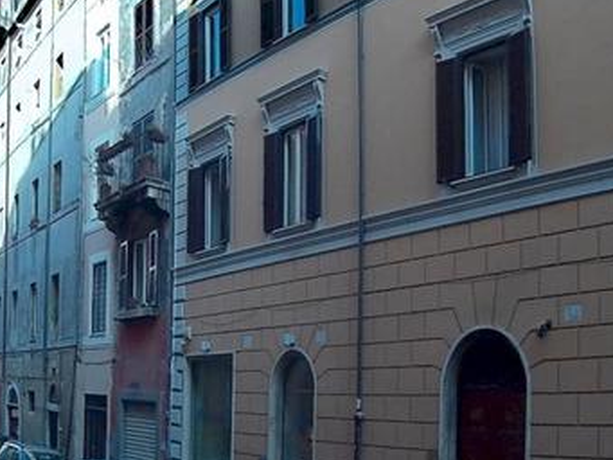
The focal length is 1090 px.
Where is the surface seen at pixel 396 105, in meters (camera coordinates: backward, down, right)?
(-16.54, -1.87, 1.35)

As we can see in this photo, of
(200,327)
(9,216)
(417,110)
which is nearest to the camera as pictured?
(417,110)

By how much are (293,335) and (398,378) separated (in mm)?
3209

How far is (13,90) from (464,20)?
29331 millimetres

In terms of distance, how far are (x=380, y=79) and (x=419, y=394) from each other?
489 centimetres

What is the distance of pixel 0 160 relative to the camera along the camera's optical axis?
144 feet

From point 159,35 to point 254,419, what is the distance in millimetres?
9895

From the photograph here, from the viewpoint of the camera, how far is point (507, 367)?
14348 millimetres

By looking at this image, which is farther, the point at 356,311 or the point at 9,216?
the point at 9,216

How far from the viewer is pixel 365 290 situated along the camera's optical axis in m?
16.9

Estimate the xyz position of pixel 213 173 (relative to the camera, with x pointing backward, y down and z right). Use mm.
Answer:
(-22287, -1148, -1901)

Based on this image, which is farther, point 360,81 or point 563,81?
point 360,81

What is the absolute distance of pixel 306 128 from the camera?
18.8m

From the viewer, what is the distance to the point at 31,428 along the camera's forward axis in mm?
34870

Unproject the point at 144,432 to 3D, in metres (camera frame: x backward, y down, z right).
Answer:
(-24.96, 4.65, -3.72)

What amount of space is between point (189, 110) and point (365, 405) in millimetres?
9006

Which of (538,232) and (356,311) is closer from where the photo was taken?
(538,232)

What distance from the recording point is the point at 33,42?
38.1 meters

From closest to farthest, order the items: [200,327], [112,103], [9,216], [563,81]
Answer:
[563,81] → [200,327] → [112,103] → [9,216]

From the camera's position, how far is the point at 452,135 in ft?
49.8

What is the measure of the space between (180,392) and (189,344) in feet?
3.46

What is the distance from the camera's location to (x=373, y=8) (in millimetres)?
17246

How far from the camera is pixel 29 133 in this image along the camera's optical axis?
38.2 metres
